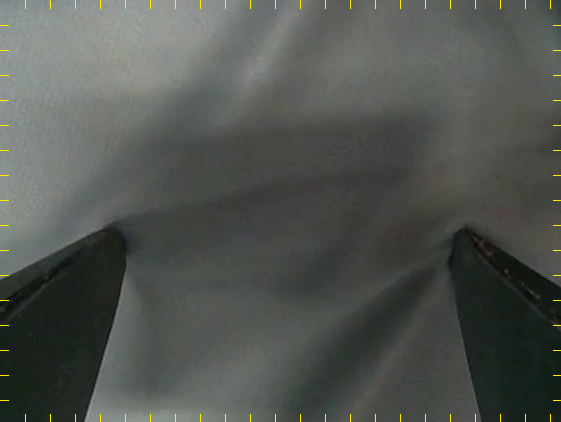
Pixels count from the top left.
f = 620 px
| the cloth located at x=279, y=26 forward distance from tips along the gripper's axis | 1.1 in |
